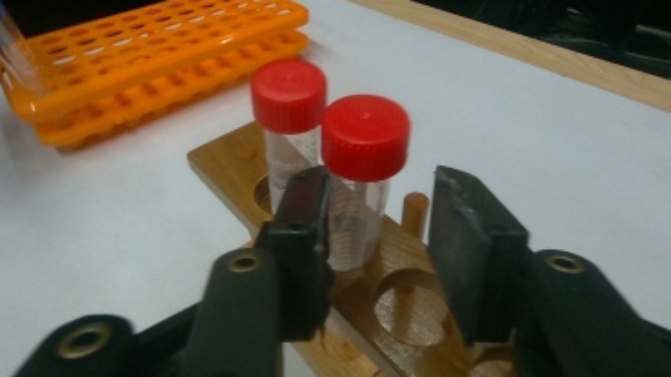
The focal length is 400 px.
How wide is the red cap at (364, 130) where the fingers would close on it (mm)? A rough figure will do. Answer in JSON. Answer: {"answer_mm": 16}
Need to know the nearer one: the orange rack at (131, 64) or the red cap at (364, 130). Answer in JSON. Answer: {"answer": "red cap"}
